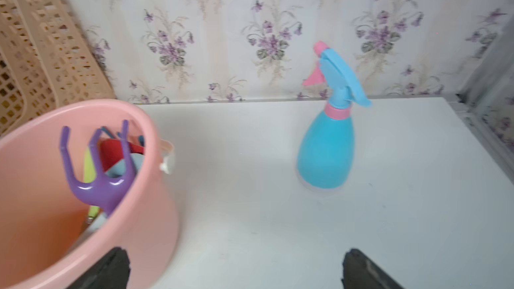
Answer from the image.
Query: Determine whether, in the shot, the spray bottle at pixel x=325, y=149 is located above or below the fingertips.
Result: above
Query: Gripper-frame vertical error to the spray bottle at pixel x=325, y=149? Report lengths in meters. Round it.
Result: down by 0.07
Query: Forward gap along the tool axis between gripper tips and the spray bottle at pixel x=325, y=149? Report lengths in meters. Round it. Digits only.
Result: 0.21
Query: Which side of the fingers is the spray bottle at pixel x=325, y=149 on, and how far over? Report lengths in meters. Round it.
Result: right by 0.13
